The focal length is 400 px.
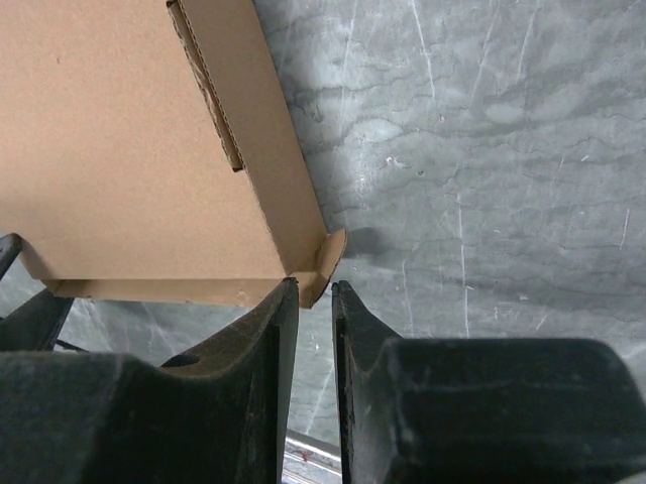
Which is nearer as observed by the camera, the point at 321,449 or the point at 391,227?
the point at 391,227

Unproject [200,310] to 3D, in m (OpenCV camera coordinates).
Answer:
(-0.077, 0.042, 0.233)

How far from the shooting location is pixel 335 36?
0.406 feet

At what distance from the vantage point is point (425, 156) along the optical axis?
0.424 feet

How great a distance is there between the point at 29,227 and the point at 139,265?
0.085 metres

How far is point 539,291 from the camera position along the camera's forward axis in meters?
0.133

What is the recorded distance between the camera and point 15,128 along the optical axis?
6.67 inches

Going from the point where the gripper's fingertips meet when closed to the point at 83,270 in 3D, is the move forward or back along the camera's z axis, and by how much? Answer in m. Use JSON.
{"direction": "forward", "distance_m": 0.056}

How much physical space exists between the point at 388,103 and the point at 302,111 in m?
0.032

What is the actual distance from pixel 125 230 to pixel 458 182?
136 millimetres

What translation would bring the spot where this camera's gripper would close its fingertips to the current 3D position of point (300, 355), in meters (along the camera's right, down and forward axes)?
(-0.013, 0.045, 0.061)

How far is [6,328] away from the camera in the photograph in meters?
0.246

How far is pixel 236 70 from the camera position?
0.121 meters

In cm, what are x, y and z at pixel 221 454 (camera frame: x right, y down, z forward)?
(-1.8, 3.6, 6.5)

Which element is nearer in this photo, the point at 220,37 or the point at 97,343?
the point at 220,37

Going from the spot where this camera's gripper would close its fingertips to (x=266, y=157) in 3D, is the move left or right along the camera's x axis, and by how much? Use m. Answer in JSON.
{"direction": "left", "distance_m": 0.018}

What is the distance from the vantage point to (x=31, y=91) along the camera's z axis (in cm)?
15.1

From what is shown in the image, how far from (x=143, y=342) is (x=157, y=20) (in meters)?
0.242

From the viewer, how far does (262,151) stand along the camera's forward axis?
0.130 meters

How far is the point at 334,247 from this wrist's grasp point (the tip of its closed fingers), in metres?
0.015

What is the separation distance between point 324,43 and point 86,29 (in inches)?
2.97

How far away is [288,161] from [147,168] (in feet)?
0.168

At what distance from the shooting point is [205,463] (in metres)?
0.062

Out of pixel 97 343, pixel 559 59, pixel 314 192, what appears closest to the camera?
pixel 559 59

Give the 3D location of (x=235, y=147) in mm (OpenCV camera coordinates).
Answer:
(-29, -28, 123)

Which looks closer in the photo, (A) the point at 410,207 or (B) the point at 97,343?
(A) the point at 410,207

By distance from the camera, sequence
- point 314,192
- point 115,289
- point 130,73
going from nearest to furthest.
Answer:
point 130,73 → point 314,192 → point 115,289
